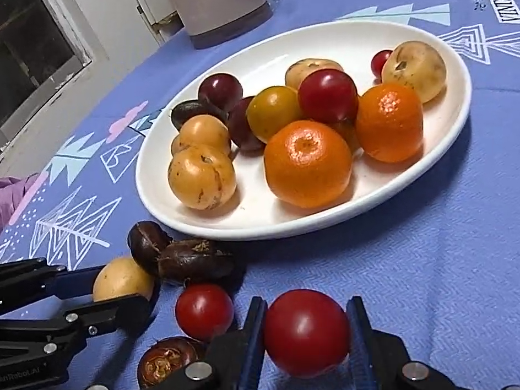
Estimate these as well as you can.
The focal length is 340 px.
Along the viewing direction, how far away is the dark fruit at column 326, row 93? Approximately 16.8 cm.
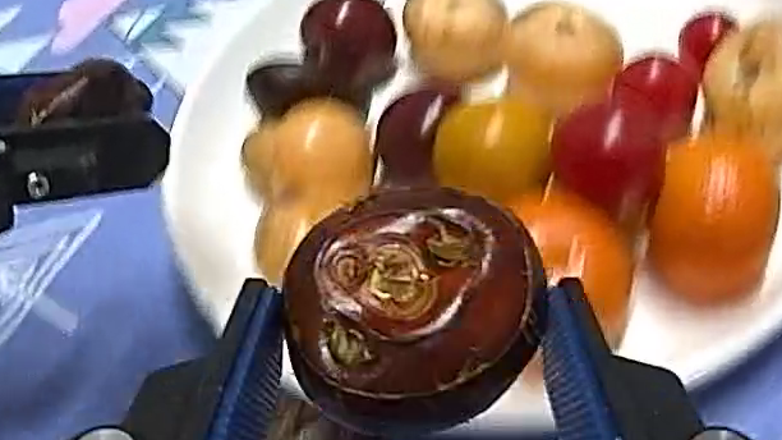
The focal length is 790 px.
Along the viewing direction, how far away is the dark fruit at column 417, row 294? Approximately 11.2 cm.
